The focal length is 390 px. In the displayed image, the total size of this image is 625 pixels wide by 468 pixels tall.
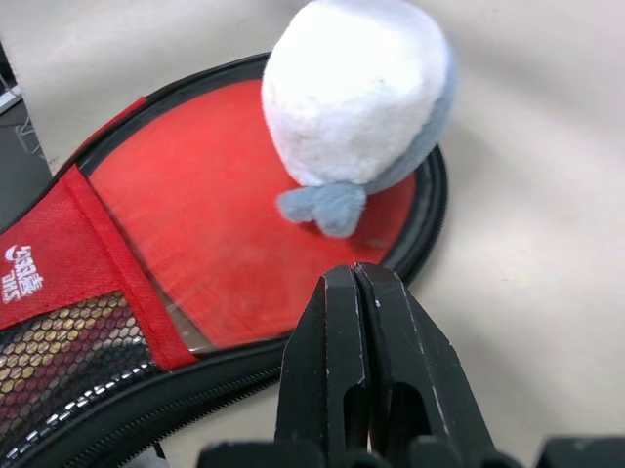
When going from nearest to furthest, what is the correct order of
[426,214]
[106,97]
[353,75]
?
[353,75] → [426,214] → [106,97]

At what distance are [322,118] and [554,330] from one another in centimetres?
12.3

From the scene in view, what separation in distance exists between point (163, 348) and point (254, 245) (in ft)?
0.179

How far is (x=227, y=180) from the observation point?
189mm

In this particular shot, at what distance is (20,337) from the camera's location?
15.2 cm

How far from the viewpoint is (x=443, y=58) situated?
0.428 feet

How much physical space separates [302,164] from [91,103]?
0.175 m

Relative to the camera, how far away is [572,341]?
15.1 cm

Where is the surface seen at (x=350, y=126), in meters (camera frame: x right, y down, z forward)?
(0.014, -0.037, 0.131)

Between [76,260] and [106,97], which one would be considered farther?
[106,97]

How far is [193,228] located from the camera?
6.93 inches

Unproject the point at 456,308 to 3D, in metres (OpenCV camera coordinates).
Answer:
(0.061, 0.031, 0.159)

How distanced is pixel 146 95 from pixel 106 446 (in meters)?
0.196

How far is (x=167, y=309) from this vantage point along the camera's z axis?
0.156m

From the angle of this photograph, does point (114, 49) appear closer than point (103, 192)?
No

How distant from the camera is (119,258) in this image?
0.548 feet

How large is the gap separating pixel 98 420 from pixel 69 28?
288 mm

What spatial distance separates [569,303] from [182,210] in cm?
17.4

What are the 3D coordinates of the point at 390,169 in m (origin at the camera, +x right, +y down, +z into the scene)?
(0.030, -0.024, 0.142)

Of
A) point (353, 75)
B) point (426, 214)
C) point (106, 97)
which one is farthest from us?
point (106, 97)

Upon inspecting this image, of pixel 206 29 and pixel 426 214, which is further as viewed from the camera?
pixel 206 29

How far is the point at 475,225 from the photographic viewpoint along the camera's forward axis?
0.177 m

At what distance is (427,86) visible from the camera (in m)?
0.127
